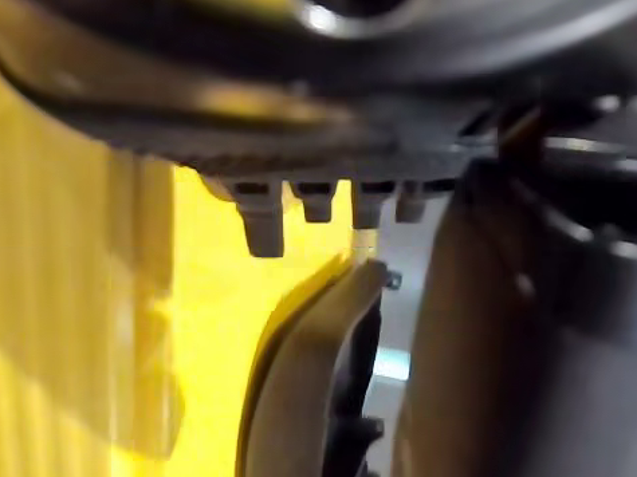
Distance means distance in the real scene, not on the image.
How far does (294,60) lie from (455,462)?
58 mm

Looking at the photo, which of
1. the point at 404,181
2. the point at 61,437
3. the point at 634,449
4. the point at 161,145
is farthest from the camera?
the point at 61,437

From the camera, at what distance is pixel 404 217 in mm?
135

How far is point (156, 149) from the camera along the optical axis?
0.223 ft

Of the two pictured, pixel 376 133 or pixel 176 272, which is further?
pixel 176 272

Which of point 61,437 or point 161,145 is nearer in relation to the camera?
point 161,145

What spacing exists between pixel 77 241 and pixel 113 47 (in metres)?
0.064

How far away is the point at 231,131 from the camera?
6.0 centimetres

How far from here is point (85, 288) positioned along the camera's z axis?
0.333ft

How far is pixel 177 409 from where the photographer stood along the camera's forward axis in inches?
5.01

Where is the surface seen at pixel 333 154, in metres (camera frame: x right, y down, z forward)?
(0.003, -0.014, 0.068)

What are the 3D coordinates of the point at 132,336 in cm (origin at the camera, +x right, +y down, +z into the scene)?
(-4.8, 2.6, 10.8)

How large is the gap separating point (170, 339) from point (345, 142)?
86 mm

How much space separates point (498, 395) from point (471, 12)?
0.150 ft

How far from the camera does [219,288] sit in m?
0.134

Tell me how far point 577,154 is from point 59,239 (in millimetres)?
107

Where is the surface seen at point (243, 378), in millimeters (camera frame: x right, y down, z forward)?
(-30, 56, 161)

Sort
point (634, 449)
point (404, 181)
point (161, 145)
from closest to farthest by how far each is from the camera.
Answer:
point (634, 449)
point (161, 145)
point (404, 181)

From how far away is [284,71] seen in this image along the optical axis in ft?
0.164

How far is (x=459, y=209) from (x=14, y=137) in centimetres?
9.9

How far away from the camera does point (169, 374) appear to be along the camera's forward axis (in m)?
0.121

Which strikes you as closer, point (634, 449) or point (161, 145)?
point (634, 449)

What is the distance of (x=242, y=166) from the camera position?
0.077 metres
